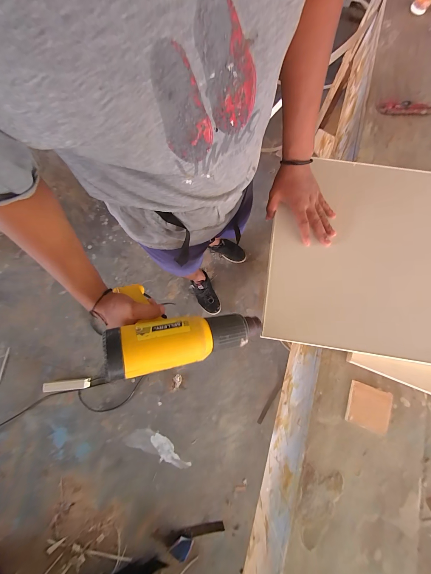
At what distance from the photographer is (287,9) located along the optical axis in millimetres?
196

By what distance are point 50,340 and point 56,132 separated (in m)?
1.316

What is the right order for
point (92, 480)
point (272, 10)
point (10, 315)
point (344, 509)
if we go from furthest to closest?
1. point (10, 315)
2. point (92, 480)
3. point (344, 509)
4. point (272, 10)

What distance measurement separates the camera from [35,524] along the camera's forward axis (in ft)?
3.525

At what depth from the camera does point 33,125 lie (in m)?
0.191

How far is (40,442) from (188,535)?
2.686 ft

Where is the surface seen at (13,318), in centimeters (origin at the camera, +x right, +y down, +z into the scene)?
(-104.4, 16.4, 121.8)

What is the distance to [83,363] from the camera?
3.916ft

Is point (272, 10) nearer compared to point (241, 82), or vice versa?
point (272, 10)

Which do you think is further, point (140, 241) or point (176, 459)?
point (176, 459)

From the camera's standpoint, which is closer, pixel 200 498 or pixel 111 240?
pixel 200 498

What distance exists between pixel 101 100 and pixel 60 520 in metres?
1.551

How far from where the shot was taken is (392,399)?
41.8 centimetres

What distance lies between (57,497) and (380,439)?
54.90 inches

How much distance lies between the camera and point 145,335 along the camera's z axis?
0.319 metres

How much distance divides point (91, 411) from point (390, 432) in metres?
1.211

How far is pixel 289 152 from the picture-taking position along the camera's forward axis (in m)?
0.412

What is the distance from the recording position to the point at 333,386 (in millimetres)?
425

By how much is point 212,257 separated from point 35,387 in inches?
44.58

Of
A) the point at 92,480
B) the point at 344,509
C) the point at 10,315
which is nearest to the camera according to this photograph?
the point at 344,509

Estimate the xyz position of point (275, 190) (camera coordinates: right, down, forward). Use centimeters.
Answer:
(11.4, -18.3, 44.8)

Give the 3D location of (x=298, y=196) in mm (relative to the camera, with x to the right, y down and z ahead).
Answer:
(151, -166, 429)

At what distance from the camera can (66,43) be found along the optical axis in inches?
5.97
